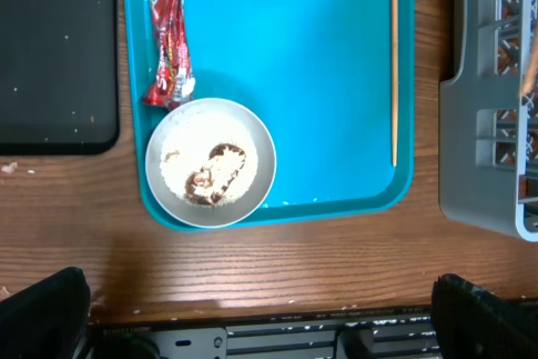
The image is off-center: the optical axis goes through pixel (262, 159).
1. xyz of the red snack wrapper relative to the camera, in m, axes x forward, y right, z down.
(0.328, -0.083, -0.063)
